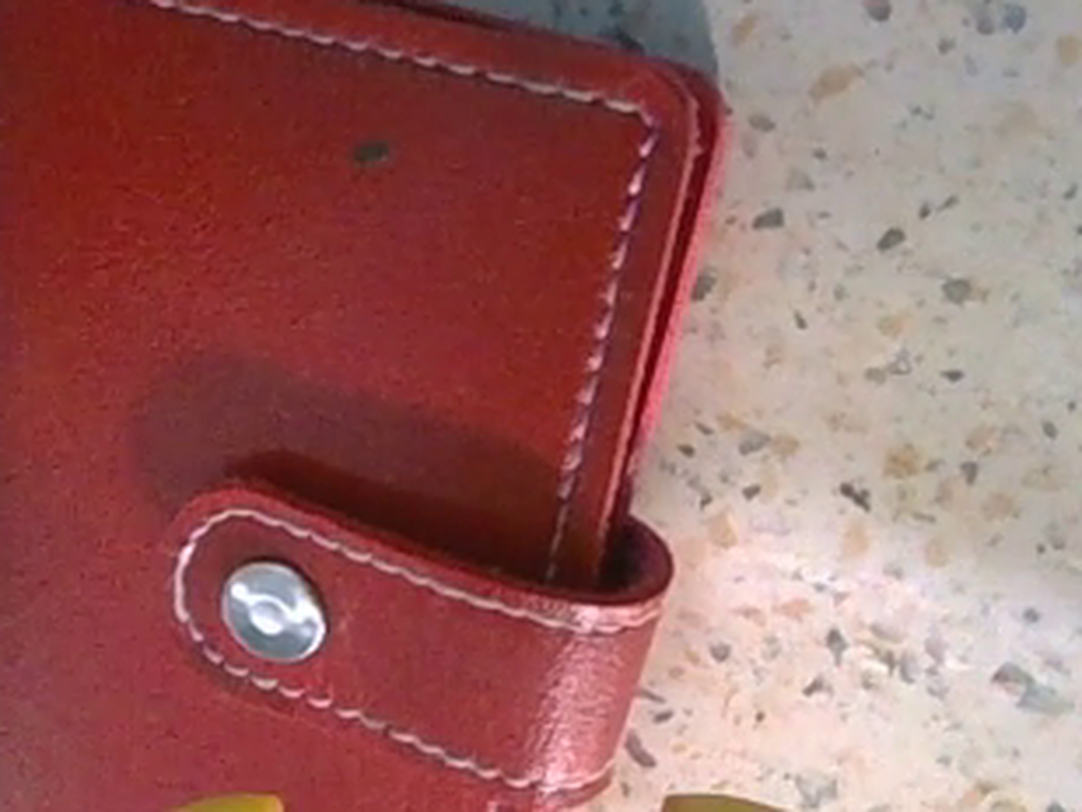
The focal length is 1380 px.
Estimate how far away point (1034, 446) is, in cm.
11.0
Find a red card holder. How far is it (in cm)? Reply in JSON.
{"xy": [316, 257], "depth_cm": 11.1}
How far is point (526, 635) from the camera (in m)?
0.11
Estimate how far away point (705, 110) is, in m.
0.10
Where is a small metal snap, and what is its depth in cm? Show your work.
Position in the image: (271, 607)
Endpoints: (232, 572), (314, 653)
Span in the image = sqrt((314 - 232)^2 + (653 - 572)^2) = 115 px
True span ≈ 1.0 cm
Distance = focal length * true span / span in the image = 1380 * 1.0 / 115 = 12.0 cm
